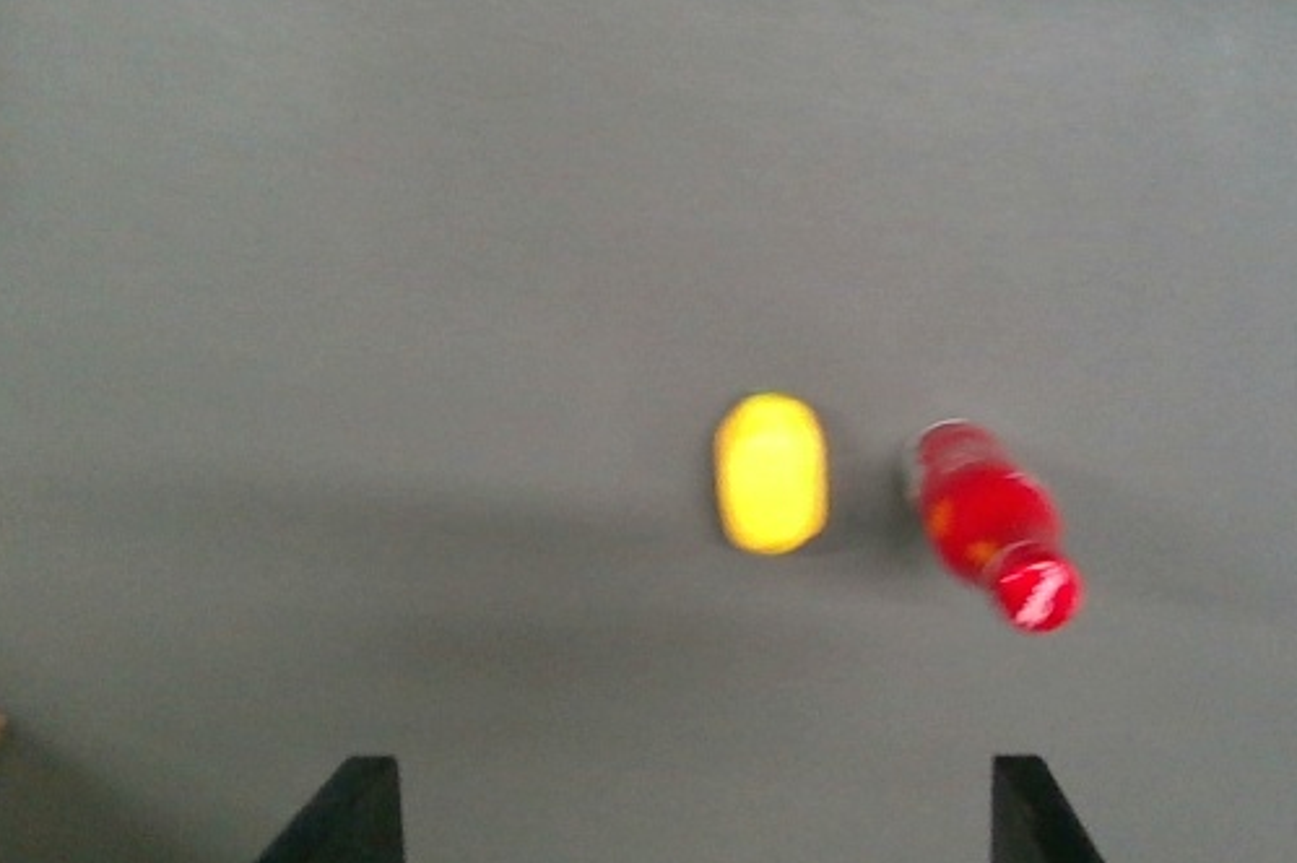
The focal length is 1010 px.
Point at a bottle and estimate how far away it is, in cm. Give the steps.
Position in the image: (986, 513)
Edge pixels: (949, 570), (1037, 486)
Span in pixels = √((1037 − 949)² + (570 − 486)²) = 122 px
Physical span ≈ 4.8 cm
Depth = focal length × physical span / span in pixels = 1010 × 4.8 / 122 = 39.7 cm
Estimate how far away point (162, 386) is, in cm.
51.4
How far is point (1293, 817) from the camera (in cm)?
55.0
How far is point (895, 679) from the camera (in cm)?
53.8
